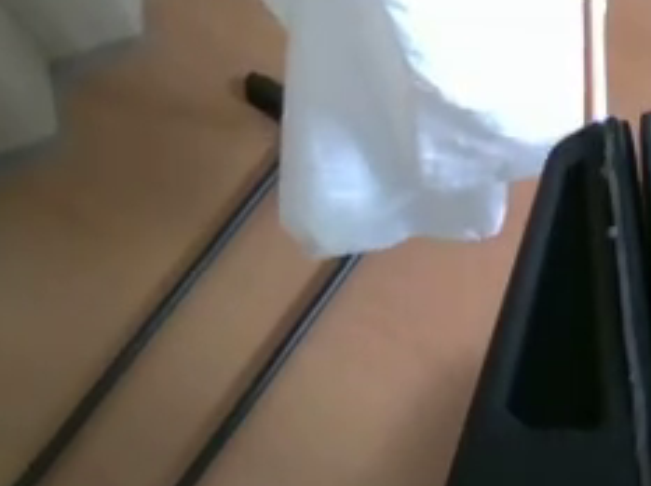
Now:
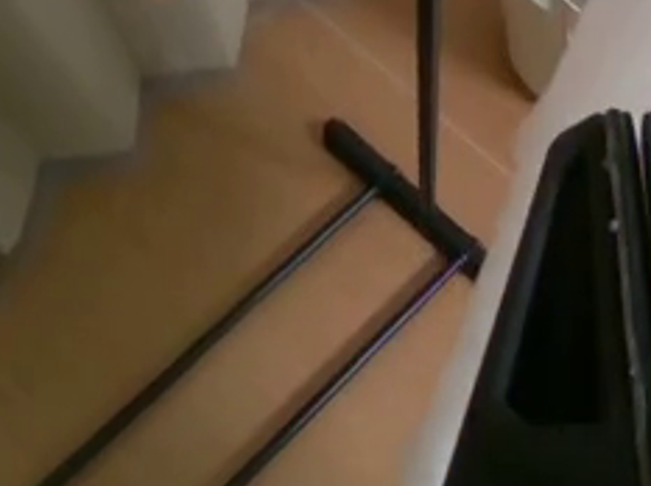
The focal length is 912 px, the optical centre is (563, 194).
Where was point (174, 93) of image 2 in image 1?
[84, 71]
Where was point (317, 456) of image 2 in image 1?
[292, 402]
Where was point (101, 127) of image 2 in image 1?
[18, 118]
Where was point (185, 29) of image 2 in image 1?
[83, 3]
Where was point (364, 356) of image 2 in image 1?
[322, 299]
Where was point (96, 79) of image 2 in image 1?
out of view
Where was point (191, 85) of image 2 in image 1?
[101, 61]
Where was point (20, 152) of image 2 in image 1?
out of view
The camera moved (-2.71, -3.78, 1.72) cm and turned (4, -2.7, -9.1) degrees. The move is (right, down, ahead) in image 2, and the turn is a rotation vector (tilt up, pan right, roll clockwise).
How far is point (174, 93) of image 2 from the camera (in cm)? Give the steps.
Same point in image 1: (84, 71)
Lens distortion: small
With the camera's turn undone = (84, 71) rotated by (-4, 2.7, 9.1) degrees = (161, 69)
Shift in y = 69 - 93 = -24 px
Pixels from centre = 69 - 194 = -125 px
Depth = (focal length * move down - pixels from centre * move ahead) / shift = (912 * (-3.78) - (-125) * 1.72) / (-24) = (-3447.36 - (-215)) / (-24) = -3232.36 / (-24) = 134.7 cm
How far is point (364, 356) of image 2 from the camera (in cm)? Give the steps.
Same point in image 1: (322, 299)
Lens distortion: small
With the camera's turn undone = (322, 299) rotated by (-4, 2.7, 9.1) degrees = (347, 326)
Shift in y = 326 - 356 = -30 px
Pixels from centre = 326 - 194 = 132 px
Depth = (focal length * move down - pixels from centre * move ahead) / shift = (912 * (-3.78) - 132 * 1.72) / (-30) = (-3447.36 - 227.04) / (-30) = -3674.4 / (-30) = 122.5 cm
